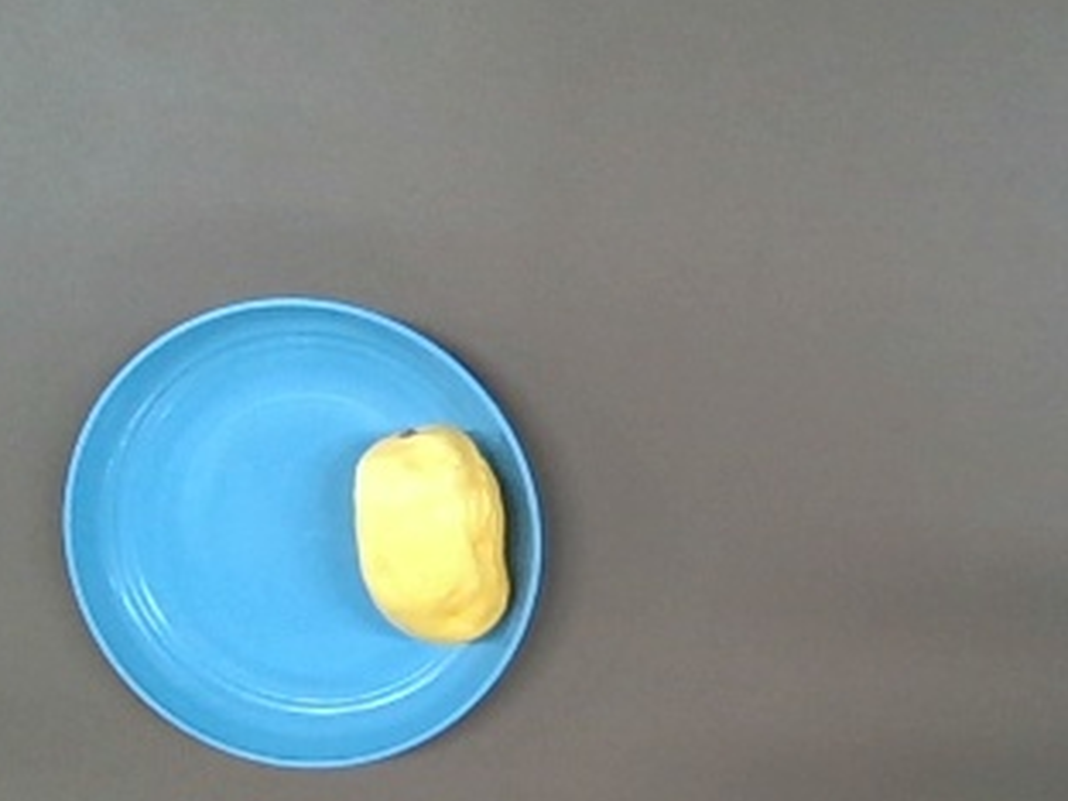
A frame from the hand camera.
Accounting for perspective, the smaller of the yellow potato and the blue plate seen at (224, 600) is the yellow potato.
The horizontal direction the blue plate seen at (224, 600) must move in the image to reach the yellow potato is right.
